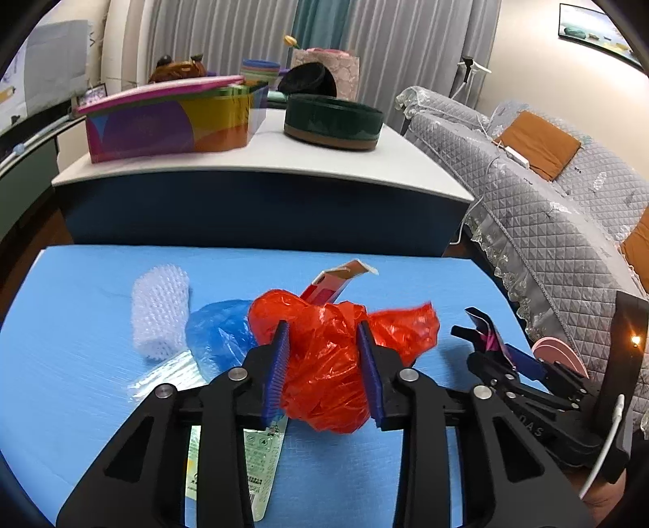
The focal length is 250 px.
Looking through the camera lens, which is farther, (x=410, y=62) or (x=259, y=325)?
(x=410, y=62)

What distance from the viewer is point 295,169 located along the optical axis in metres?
0.235

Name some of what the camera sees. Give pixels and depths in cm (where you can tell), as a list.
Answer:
- red plastic bag (328, 365): 10.5 cm
- teal panel (320, 20)

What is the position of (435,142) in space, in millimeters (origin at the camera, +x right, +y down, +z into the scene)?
(589, -652, 1126)

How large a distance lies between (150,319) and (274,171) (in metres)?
0.177

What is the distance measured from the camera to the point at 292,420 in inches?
6.30

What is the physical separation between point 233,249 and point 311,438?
0.709 ft

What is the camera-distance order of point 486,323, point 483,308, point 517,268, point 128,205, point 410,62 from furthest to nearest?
1. point 410,62
2. point 517,268
3. point 483,308
4. point 128,205
5. point 486,323

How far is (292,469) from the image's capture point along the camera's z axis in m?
0.132

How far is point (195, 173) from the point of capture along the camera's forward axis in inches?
8.59

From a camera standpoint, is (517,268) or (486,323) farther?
(517,268)

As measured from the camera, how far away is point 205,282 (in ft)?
0.782

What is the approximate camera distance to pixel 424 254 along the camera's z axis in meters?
0.333

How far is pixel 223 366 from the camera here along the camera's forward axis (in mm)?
135

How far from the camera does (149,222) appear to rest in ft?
0.802

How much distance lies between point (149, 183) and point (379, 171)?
0.261m

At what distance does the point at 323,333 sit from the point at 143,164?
266 millimetres

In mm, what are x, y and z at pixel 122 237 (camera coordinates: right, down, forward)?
(-268, -36, 249)
